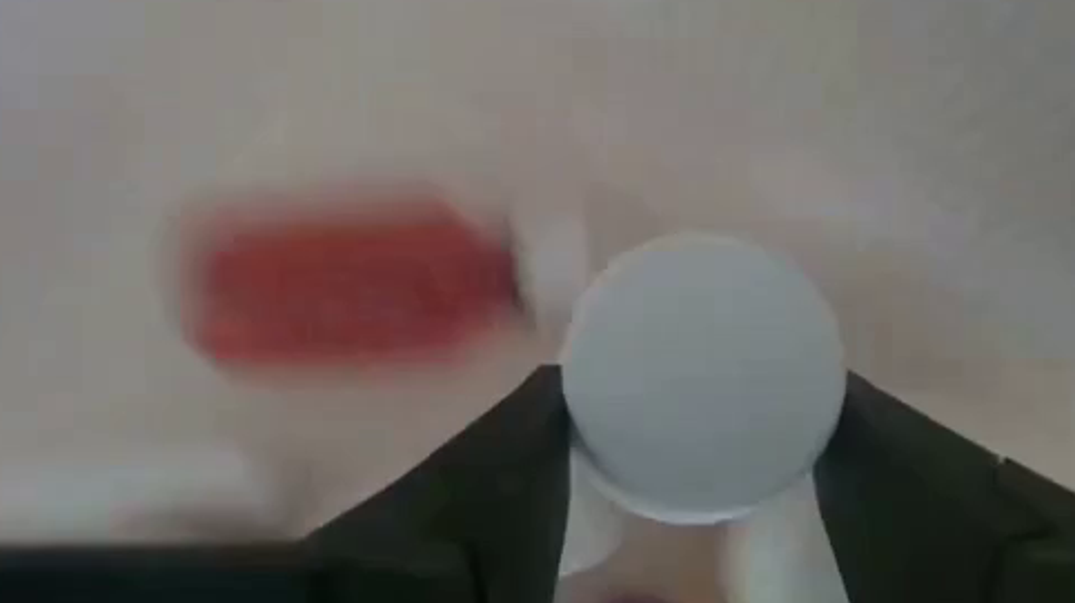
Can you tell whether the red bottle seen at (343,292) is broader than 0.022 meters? Yes
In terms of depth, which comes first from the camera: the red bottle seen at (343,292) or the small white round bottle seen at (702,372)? The small white round bottle
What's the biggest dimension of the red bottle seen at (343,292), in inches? 3.9 inches
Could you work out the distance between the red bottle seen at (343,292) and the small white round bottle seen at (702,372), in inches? 5.8 inches
